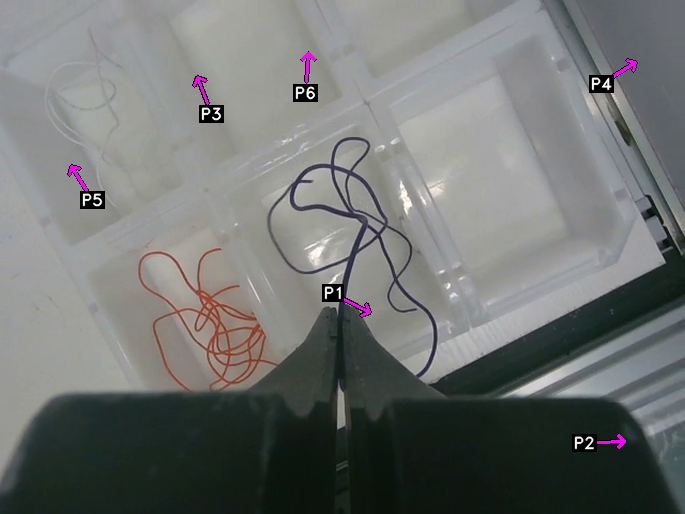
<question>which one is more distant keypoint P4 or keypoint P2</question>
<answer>Keypoint P4</answer>
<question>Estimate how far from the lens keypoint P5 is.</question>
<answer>335 mm</answer>
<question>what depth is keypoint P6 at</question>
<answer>333 mm</answer>
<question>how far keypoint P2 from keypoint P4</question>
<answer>409 mm</answer>
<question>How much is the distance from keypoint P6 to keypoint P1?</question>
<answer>216 mm</answer>
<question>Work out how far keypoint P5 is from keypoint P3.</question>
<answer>125 mm</answer>
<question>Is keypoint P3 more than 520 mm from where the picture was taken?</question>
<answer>Nope</answer>
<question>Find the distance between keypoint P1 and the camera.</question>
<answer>352 mm</answer>
